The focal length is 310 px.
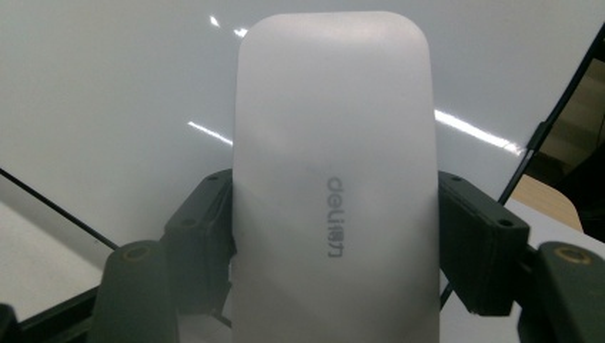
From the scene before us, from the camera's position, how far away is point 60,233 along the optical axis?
7.20 inches

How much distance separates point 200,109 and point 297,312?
10.7 cm

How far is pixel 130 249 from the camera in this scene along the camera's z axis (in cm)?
6.5

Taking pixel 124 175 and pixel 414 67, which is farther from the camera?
pixel 124 175

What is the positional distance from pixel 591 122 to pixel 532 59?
1.463m

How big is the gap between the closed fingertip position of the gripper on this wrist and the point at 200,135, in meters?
0.074

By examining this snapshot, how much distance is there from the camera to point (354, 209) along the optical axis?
8.6cm

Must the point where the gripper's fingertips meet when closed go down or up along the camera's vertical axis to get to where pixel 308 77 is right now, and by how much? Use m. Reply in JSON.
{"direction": "up", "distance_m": 0.034}

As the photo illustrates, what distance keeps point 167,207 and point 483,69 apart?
15.8 centimetres

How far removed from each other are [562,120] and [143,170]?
5.156 ft

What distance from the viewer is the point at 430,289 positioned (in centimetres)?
8.5

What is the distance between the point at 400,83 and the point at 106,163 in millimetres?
149

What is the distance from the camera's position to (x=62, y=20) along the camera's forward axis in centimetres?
16.7

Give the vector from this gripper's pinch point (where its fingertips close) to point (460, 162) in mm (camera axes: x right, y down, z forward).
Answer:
(59, -10, 20)

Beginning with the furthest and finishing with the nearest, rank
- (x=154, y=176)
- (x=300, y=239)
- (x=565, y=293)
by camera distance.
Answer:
(x=154, y=176) → (x=300, y=239) → (x=565, y=293)

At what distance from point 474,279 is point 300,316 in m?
0.046

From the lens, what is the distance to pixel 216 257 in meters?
0.075

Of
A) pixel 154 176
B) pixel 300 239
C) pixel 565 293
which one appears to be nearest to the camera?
pixel 565 293

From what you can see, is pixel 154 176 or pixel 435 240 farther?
pixel 154 176

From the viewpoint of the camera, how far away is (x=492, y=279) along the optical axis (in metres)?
0.069

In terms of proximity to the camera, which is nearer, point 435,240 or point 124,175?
point 435,240

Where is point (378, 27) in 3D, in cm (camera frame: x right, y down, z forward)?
(2.3, -4.3, 9.3)

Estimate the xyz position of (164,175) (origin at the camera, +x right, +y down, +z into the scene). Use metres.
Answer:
(-0.068, 0.002, 0.154)

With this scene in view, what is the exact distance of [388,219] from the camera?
0.281 ft

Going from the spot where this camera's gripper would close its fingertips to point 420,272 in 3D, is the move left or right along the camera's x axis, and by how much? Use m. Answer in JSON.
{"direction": "right", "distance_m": 0.024}

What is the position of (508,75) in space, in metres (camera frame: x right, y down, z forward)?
(0.088, -0.041, 0.131)

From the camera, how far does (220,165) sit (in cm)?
14.8
